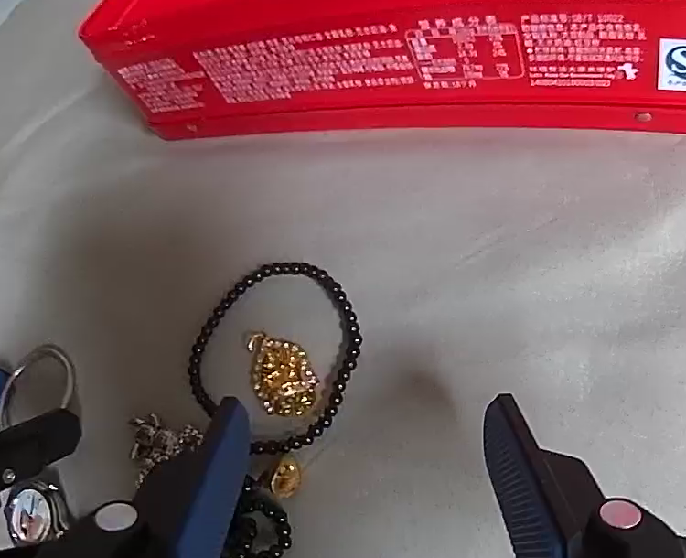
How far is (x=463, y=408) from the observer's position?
143mm

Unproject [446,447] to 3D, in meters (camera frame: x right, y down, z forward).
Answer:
(0.027, 0.044, 0.140)

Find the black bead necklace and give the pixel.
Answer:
[356,341]

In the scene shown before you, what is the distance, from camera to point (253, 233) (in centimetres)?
20.0

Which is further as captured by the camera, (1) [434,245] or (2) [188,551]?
(1) [434,245]

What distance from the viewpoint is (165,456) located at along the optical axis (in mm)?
167

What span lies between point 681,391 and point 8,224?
32.0 centimetres

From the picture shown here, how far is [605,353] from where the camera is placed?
135 millimetres

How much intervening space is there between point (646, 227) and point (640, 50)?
0.169 ft

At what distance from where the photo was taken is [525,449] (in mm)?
89

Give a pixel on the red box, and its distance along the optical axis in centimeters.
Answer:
(428, 59), 16.5 centimeters

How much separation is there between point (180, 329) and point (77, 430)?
0.183ft

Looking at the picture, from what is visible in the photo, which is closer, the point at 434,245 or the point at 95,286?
the point at 434,245

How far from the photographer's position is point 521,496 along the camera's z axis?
84 millimetres

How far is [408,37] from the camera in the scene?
0.159 m

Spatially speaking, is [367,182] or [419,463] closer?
[419,463]

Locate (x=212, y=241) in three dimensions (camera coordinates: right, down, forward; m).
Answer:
(-0.049, -0.014, 0.205)

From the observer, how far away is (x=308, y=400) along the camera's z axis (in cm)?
15.9
